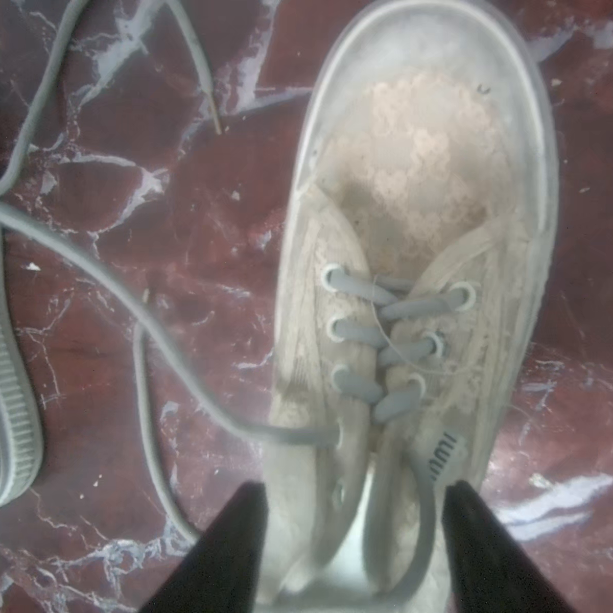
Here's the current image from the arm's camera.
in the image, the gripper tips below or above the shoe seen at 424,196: below
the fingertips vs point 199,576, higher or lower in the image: higher
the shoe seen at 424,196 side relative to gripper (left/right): right
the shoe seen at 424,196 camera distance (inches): 5
